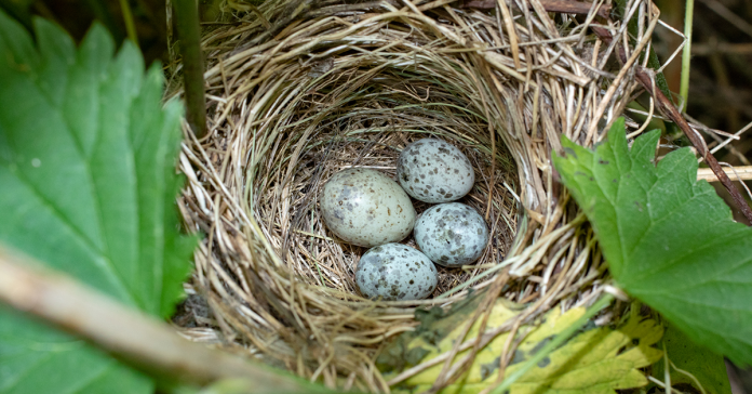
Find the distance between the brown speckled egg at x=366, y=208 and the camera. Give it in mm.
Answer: 127 millimetres
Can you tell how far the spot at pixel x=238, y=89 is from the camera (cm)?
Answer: 10.5 centimetres
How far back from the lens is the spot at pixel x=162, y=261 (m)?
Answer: 0.073 metres
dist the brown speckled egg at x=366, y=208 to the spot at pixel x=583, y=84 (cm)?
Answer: 5.3 centimetres
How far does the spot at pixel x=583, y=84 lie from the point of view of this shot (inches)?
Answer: 3.9 inches
